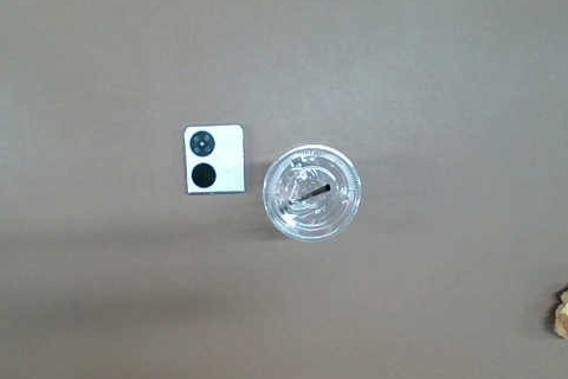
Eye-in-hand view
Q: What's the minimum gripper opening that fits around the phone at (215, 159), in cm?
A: 7.7cm
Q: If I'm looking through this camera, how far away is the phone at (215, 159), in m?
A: 0.592m
